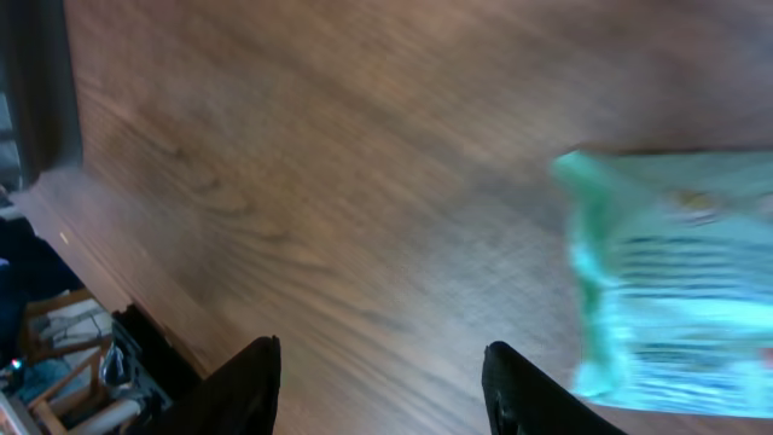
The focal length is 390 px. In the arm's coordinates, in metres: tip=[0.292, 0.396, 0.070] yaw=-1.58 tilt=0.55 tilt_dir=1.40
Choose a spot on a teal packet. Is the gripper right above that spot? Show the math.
Teal packet: pixel (672, 221)
Where the gripper would land: (484, 246)
Error right in the picture ≈ 0.058 m
Error up in the picture ≈ 0.023 m
Picture right, in the arm's axes = (cos(yaw), sin(yaw)) = (cos(-1.58), sin(-1.58)) = (-0.009, -1.000)
Picture up, in the arm's axes = (-sin(yaw), cos(yaw)) = (1.000, -0.009)
Move = error right × picture right + error up × picture up = 0.058 × (-0.009, -1.000) + 0.023 × (1.000, -0.009) = (0.022, -0.058) m
Target = tip + move = (0.292, 0.396) + (0.022, -0.058) = (0.314, 0.338) m
Distance to move = √(0.022² + (-0.058)²) = 0.062 m
Lined up (within 0.02 m)? 0.062 ≥ 0.02, so no
